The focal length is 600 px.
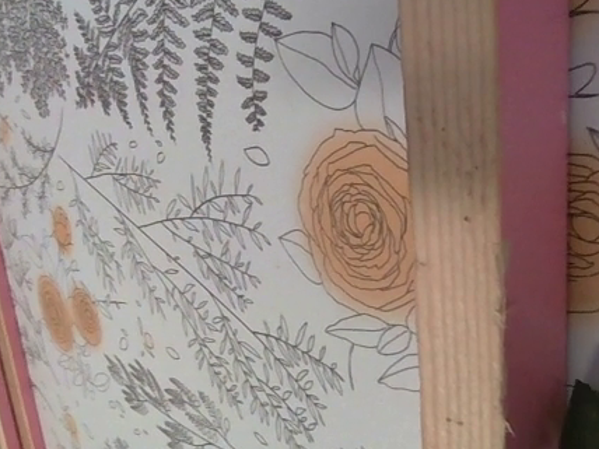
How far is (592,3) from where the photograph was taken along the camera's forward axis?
8.6 centimetres

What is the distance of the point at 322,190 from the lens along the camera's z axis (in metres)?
0.134

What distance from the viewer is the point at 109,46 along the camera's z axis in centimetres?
18.8

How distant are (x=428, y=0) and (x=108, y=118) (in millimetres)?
142

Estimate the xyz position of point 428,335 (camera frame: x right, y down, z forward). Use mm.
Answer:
(20, 18, 96)

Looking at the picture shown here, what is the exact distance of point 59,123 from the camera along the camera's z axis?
23.0 cm

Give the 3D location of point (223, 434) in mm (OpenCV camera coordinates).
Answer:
(-25, 68, 191)

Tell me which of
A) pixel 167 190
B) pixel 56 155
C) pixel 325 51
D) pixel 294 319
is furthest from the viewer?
pixel 56 155

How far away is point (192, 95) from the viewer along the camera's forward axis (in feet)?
0.528

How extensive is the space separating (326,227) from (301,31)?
0.139 ft

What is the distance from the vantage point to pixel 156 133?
17.9 cm

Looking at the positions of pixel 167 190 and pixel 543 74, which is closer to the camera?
pixel 543 74

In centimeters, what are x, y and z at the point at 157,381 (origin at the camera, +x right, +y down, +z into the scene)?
(-5.3, 5.8, 21.9)

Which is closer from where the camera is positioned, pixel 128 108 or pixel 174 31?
pixel 174 31

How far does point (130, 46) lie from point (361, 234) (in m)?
0.098

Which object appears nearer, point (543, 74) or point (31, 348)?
point (543, 74)

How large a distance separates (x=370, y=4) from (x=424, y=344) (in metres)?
0.063

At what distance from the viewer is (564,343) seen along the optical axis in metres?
0.098

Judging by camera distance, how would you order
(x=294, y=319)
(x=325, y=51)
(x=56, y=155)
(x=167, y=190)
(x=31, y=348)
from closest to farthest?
(x=325, y=51) → (x=294, y=319) → (x=167, y=190) → (x=56, y=155) → (x=31, y=348)

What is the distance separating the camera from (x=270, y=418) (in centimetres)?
16.9

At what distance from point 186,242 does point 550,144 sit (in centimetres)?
11.8

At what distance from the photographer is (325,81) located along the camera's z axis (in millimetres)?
125

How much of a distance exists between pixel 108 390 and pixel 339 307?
162 mm
